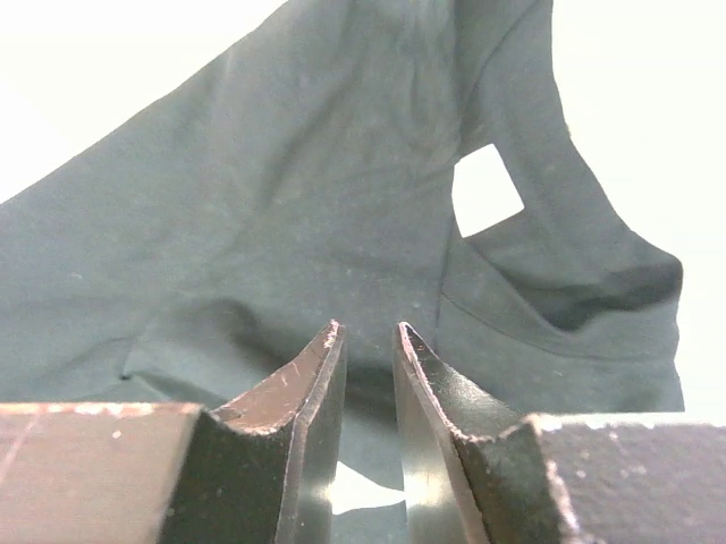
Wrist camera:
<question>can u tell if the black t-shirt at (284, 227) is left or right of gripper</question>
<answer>left</answer>
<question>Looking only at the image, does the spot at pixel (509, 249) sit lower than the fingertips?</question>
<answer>no</answer>
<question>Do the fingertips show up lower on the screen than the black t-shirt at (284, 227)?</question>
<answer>yes</answer>
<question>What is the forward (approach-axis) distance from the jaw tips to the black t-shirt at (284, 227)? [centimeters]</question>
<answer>7.2</answer>
